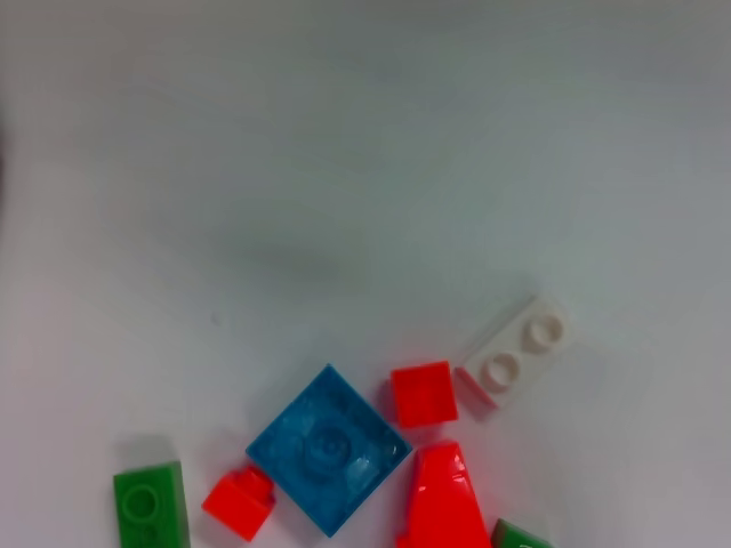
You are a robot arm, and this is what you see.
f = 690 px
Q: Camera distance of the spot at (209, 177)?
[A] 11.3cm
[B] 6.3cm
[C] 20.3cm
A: C
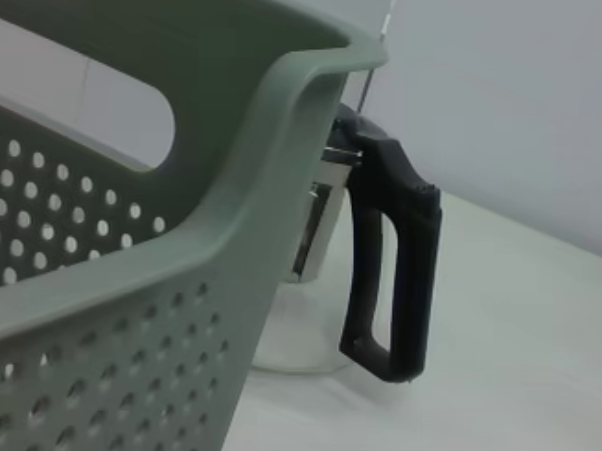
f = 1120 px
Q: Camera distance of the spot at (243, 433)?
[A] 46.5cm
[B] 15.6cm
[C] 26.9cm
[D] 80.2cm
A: A
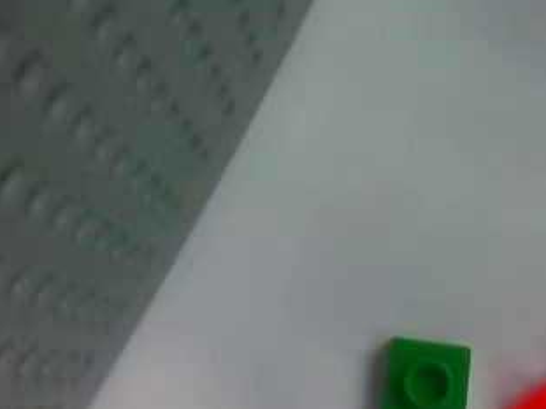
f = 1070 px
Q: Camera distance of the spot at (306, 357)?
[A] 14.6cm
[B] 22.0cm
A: B
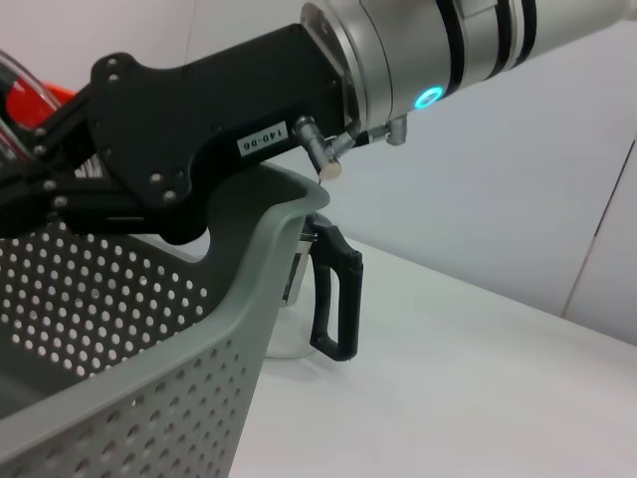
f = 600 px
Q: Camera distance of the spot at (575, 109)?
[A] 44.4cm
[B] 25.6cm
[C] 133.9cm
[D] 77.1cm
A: D
